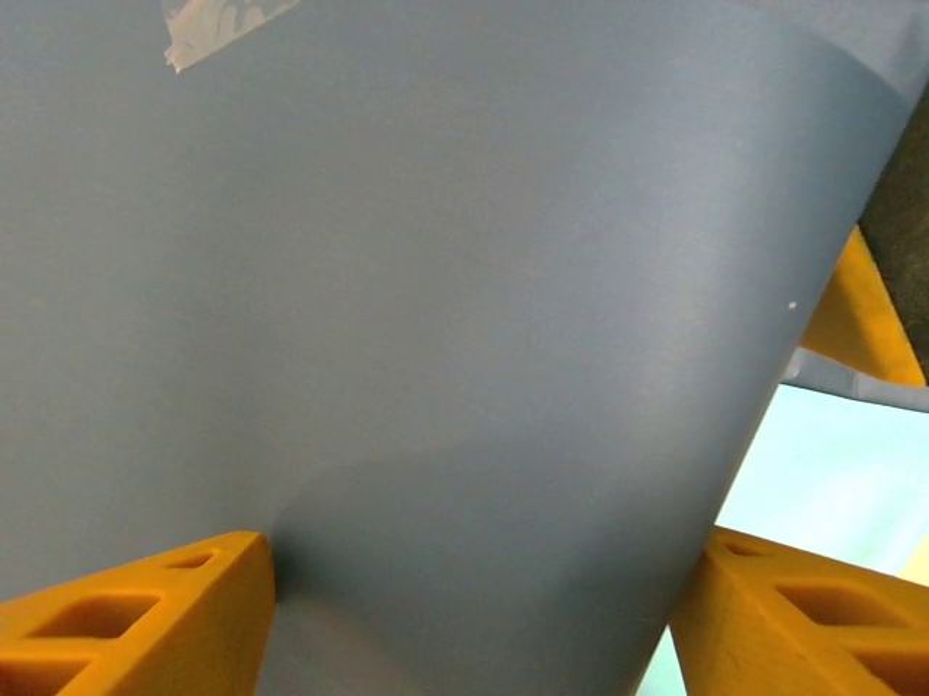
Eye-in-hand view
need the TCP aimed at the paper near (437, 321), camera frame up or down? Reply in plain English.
As shown by the wrist cam, the gripper reaches the paper near (437, 321) in aim by moving up.
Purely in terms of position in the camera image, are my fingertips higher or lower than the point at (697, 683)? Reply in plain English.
The fingertips are higher in the camera image.
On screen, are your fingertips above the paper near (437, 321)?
No.
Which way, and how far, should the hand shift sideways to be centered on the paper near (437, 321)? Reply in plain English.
The lateral move that lines the hand up with the paper near (437, 321) is 4 millimetres to the left.
